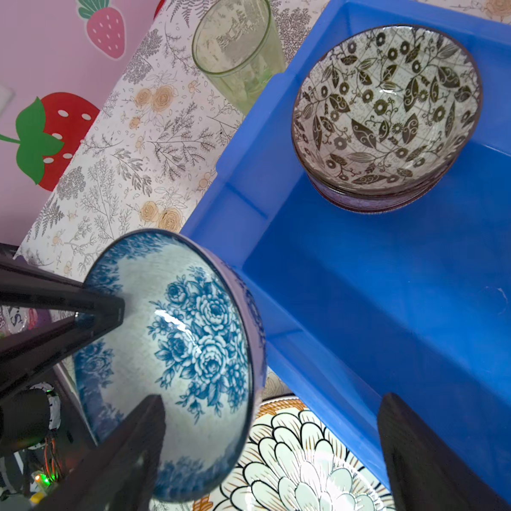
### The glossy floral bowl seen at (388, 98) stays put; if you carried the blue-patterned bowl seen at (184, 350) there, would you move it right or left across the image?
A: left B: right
B: right

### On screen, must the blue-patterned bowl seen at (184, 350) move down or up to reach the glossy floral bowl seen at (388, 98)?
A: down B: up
B: up

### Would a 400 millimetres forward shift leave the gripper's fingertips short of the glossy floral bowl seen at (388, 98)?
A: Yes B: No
B: No

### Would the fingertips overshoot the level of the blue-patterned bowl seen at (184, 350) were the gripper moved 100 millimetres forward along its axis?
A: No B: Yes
B: Yes

